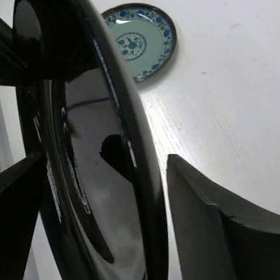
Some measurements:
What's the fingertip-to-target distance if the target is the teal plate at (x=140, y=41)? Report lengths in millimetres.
369 mm
